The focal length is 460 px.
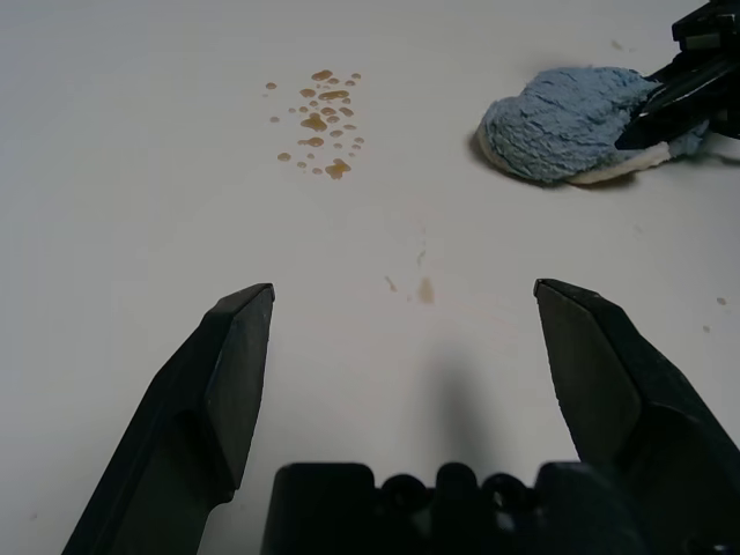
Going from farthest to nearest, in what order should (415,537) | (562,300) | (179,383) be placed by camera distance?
(562,300) → (179,383) → (415,537)

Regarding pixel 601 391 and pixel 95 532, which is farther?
pixel 601 391

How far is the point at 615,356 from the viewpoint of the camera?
0.280 feet

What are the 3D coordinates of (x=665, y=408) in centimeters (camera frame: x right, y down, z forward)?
(4.9, 2.1, 7.5)

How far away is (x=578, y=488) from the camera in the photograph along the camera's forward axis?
0.06m

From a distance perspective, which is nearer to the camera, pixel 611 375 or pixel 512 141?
pixel 611 375

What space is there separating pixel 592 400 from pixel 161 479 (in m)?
0.08

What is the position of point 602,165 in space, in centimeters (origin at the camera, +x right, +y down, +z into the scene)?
(13.3, -6.6, 26.0)

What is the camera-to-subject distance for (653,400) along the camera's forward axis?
0.247 feet

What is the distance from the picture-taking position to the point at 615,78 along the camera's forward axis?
25.4cm

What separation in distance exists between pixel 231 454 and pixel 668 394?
3.12 inches

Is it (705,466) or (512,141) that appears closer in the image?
(705,466)

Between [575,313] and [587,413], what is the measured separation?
0.075ft

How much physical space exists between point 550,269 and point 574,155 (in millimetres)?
78

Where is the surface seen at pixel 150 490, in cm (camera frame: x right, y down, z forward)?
(-3.3, 3.1, 6.7)

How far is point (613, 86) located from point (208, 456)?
274 mm

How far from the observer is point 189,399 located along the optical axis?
0.250 feet

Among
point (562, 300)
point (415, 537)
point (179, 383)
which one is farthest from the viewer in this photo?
point (562, 300)

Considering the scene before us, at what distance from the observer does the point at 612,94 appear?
248mm

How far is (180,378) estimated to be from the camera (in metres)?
0.08

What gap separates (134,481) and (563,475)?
2.35 inches

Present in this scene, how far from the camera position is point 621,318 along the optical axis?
0.10m

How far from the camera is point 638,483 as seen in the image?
81 mm
